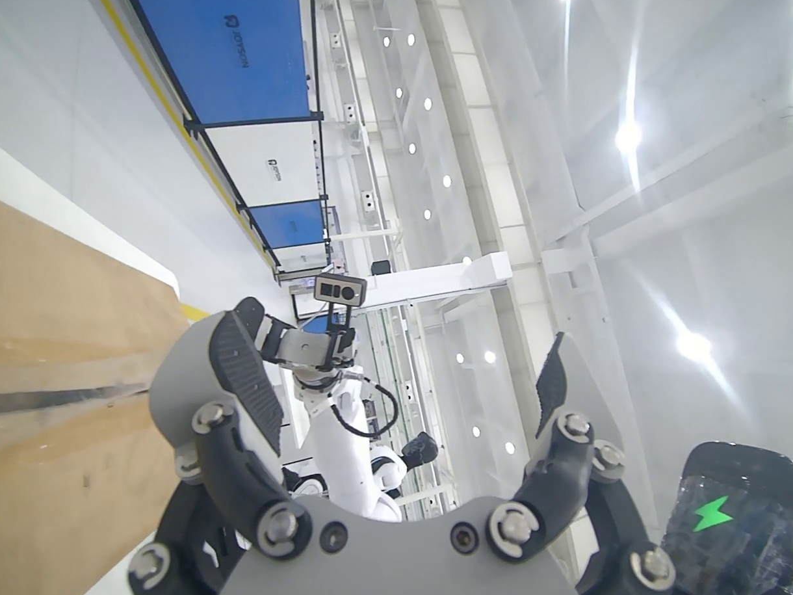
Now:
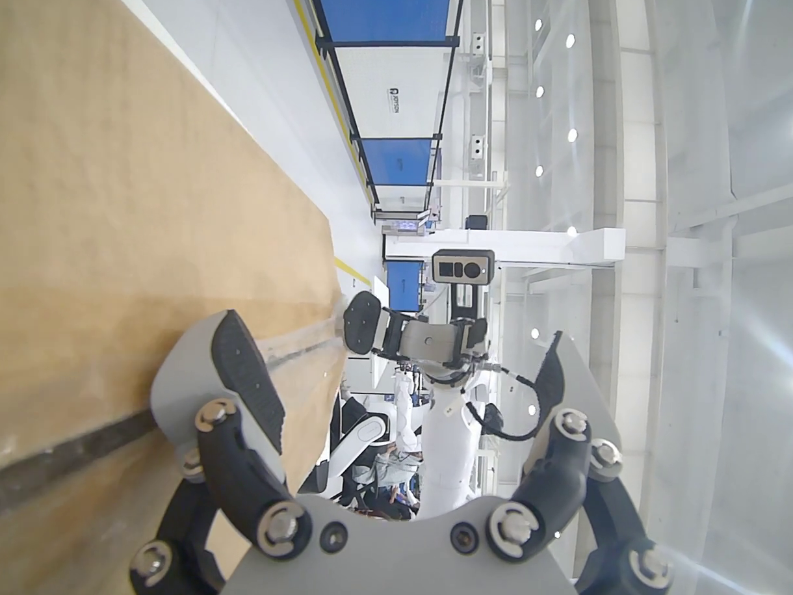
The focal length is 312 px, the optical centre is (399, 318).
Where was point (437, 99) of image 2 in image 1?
[316, 165]
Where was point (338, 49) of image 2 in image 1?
[208, 130]
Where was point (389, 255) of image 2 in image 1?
[301, 313]
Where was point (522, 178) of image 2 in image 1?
[414, 222]
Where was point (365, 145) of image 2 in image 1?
[254, 213]
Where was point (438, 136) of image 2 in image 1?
[324, 197]
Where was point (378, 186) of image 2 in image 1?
[276, 249]
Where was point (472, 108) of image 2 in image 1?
[356, 168]
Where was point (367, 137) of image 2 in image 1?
[255, 206]
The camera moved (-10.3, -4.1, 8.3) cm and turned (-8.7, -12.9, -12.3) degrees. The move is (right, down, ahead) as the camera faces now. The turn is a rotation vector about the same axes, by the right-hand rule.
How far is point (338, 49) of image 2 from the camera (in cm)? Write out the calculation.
Same point in image 1: (208, 130)
Lens distortion: too large to triangulate
Estimated depth: about 248.4 cm
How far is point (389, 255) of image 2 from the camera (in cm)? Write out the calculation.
Same point in image 1: (301, 313)
Lens distortion: small
Without the rotation = (301, 313) rotated by (8.7, 12.9, 12.3) degrees = (381, 254)
Parallax in x = 381 - 389 = -8 px, too small to triangulate
Estimated depth: about 628.8 cm
